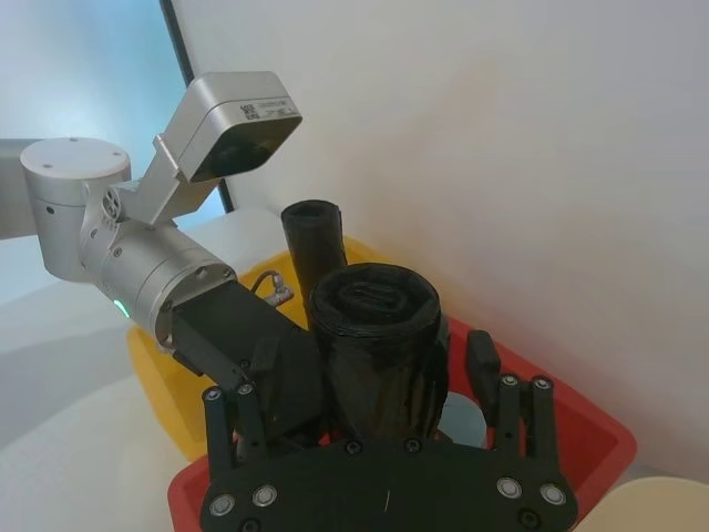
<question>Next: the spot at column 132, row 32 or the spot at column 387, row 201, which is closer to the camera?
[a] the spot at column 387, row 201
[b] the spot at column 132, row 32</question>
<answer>[a] the spot at column 387, row 201</answer>
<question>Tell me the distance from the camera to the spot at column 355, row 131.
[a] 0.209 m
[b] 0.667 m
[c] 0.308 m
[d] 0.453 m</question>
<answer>[d] 0.453 m</answer>
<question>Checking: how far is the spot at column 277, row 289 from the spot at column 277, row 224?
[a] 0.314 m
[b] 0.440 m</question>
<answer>[b] 0.440 m</answer>
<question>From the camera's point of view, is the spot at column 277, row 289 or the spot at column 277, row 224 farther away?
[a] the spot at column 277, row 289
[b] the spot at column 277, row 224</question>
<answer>[b] the spot at column 277, row 224</answer>
